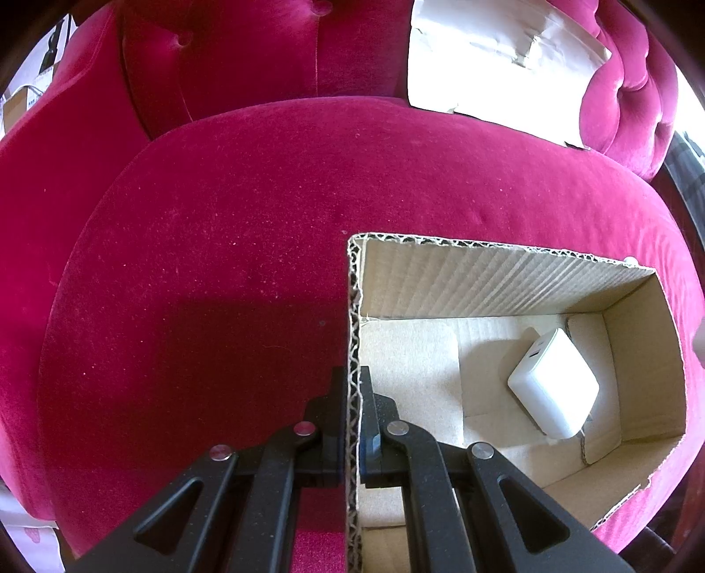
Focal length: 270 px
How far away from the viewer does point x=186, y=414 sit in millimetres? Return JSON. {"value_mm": 121}
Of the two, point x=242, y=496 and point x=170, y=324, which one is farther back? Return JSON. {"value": "point x=170, y=324"}
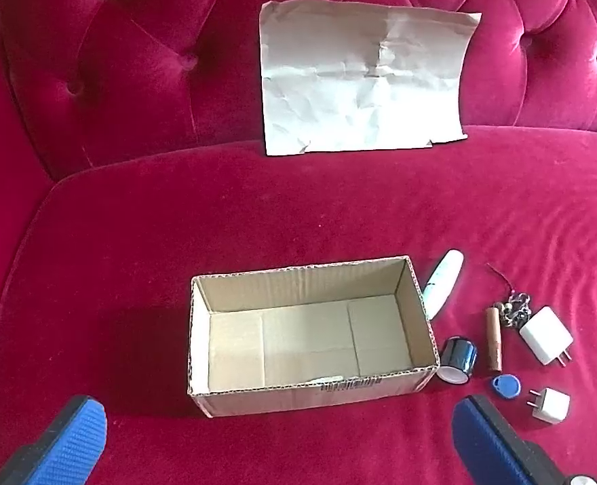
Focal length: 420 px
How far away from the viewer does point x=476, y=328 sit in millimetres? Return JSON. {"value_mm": 424}
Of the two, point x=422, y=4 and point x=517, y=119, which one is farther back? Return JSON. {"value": "point x=517, y=119"}
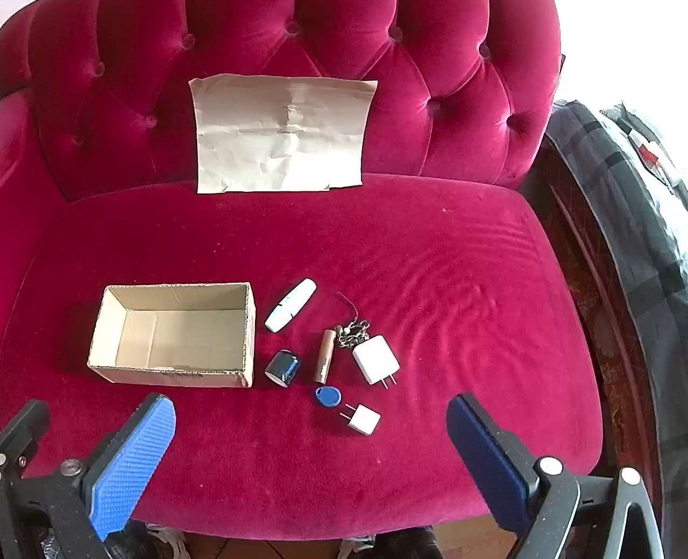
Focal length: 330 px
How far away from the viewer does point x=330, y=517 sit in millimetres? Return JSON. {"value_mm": 332}
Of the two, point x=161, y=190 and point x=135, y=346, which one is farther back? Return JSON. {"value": "point x=161, y=190"}
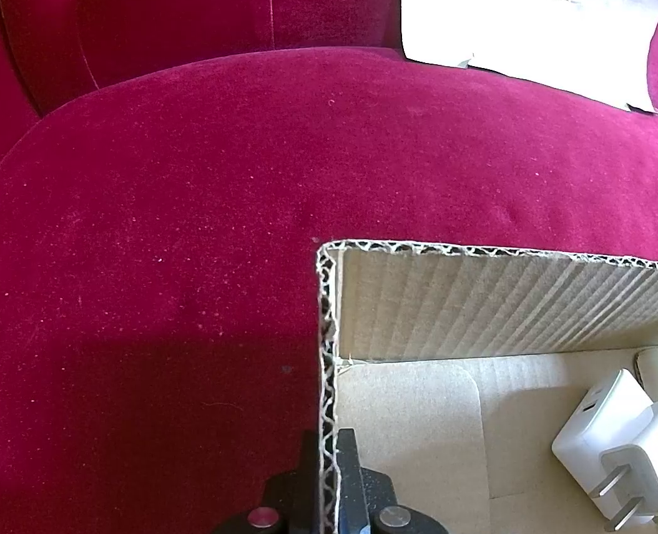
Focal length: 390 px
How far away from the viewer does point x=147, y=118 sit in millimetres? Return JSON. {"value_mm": 248}
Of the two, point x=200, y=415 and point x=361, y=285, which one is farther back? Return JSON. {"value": "point x=200, y=415"}
